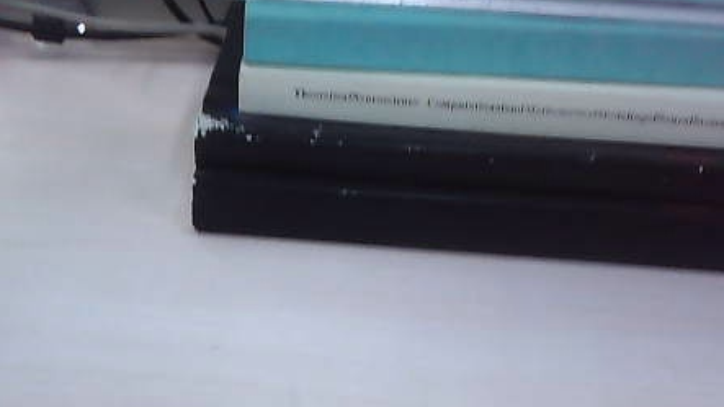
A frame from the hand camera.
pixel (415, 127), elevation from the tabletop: 0.050 m
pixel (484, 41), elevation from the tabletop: 0.088 m
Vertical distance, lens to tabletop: 0.203 m
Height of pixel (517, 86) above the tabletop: 0.071 m
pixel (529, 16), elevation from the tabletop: 0.098 m
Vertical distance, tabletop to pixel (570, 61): 0.081 m
